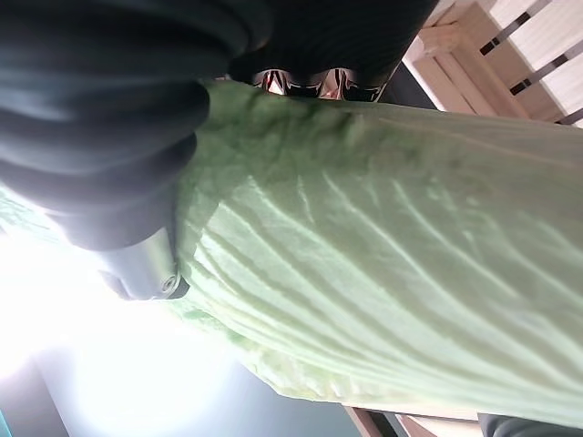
Q: Checking: how far is pixel (542, 35) from my camera right now? [millimetres] Number only.
A: 401
Q: Checking: how far is pixel (448, 173) from my camera right now? [millimetres] Number only.
A: 72
Q: Checking: how far is pixel (361, 309) from my camera right now? [millimetres] Number only.
A: 79
Q: Checking: how far is pixel (293, 145) from my camera right now? [millimetres] Number only.
A: 74
Q: Checking: how far is pixel (301, 197) from my camera right now? [millimetres] Number only.
A: 71
Q: Checking: how far is pixel (538, 393) from my camera right now? [millimetres] Number only.
A: 77
Q: How far off is pixel (542, 35) from pixel (301, 197)? [millimetres] Number only.
A: 566
